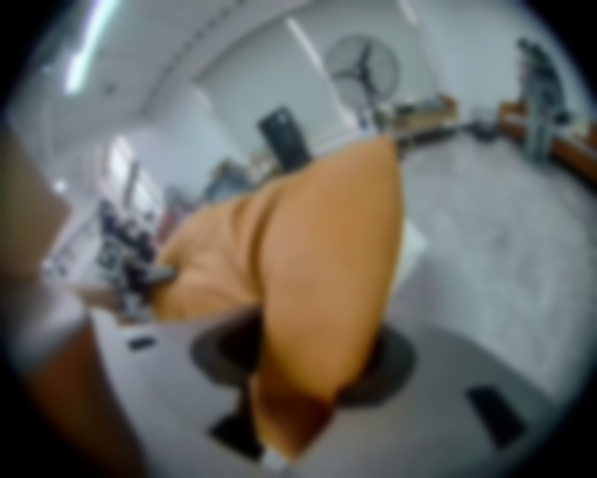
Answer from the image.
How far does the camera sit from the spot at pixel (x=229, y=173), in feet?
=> around 5.9ft
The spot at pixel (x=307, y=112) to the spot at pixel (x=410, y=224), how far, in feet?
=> around 7.3ft
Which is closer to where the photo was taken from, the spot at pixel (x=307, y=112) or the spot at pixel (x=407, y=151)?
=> the spot at pixel (x=407, y=151)
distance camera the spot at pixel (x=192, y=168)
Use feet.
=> around 7.0ft
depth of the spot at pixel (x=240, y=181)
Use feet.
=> around 6.5ft
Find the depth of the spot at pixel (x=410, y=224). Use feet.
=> around 1.2ft
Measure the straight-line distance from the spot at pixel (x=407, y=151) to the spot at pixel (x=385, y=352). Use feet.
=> around 7.2ft
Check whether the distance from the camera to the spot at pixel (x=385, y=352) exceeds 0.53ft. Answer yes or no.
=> no
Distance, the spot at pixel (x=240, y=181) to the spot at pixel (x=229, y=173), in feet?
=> around 0.7ft
